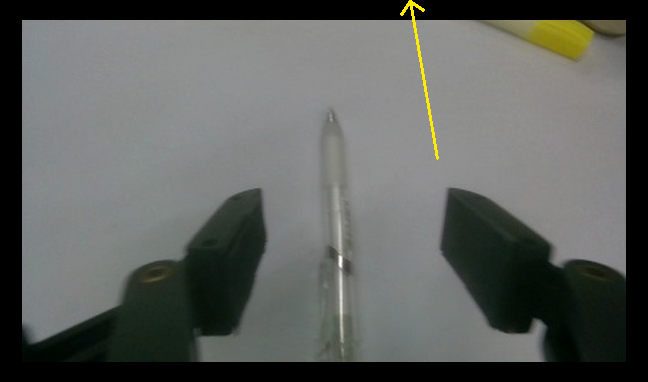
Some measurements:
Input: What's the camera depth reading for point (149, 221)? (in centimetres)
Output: Depth: 14.7 centimetres.
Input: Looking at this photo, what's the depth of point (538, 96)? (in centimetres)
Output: Estimated at 20.8 centimetres.
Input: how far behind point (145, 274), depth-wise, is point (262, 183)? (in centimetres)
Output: Point (262, 183) is farther by 9.6 centimetres.
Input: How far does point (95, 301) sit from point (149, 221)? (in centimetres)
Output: Just about 3.9 centimetres.
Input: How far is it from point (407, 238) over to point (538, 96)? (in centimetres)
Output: Roughly 14.8 centimetres in a straight line.
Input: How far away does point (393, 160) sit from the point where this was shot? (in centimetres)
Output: Around 17.5 centimetres.
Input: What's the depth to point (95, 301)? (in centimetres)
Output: 12.9 centimetres, roughly.
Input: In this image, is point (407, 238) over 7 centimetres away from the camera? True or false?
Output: True.
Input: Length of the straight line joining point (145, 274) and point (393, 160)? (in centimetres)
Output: It's about 13.8 centimetres.
